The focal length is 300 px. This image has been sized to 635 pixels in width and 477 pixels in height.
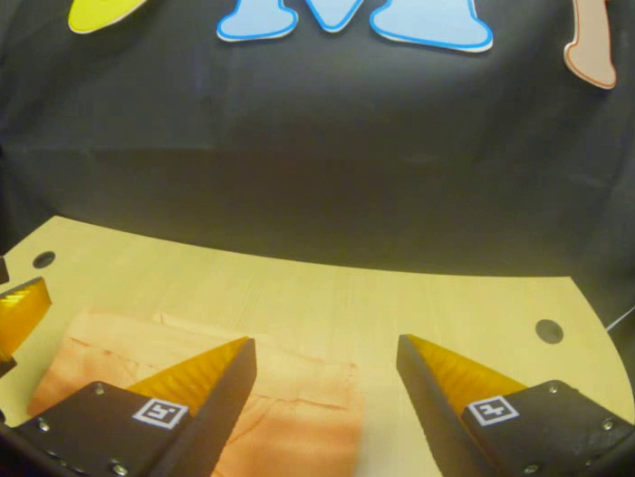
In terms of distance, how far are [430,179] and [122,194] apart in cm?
47.0

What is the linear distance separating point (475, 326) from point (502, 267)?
0.155 meters

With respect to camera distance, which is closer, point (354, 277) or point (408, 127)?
point (408, 127)

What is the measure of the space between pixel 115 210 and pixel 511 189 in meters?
0.629

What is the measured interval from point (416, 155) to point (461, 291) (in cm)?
22.2

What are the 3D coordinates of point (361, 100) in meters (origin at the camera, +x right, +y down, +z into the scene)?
(0.050, -0.178, 0.295)

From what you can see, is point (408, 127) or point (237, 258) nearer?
point (408, 127)

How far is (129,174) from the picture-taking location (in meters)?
0.377

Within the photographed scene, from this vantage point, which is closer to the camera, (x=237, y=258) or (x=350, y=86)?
(x=350, y=86)

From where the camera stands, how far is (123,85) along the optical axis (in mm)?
305

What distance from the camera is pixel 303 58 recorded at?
27.7 centimetres

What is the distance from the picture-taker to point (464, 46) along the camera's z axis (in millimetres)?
237

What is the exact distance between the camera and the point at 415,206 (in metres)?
0.361

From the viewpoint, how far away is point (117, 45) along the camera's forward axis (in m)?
0.269

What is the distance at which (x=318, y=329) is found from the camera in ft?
1.028

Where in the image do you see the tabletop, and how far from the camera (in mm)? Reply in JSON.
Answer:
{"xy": [548, 330], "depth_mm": 289}

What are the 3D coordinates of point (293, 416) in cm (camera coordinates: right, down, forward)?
(-2.3, 18.5, 21.8)

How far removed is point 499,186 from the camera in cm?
33.2

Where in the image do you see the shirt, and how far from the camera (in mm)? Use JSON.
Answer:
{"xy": [290, 419], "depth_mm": 214}
